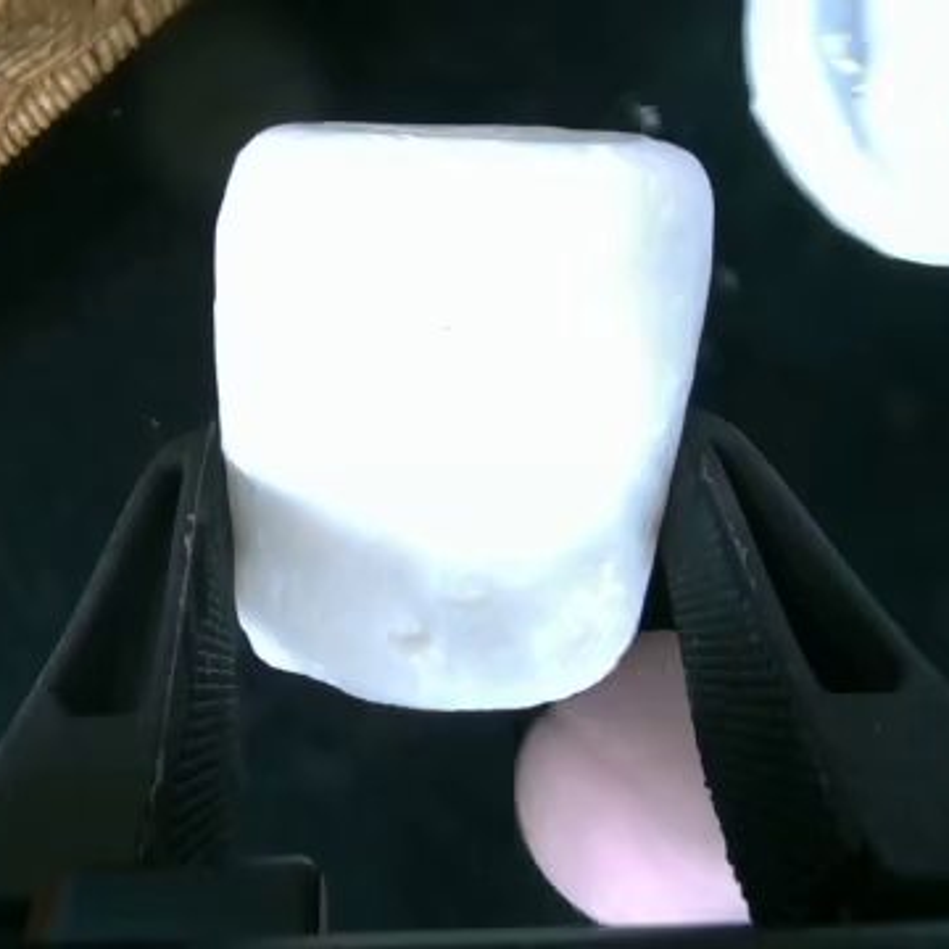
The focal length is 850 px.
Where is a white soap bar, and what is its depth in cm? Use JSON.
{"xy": [467, 264], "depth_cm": 10.2}
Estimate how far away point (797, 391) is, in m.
0.18
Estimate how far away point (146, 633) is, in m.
0.09
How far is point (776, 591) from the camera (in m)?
0.10
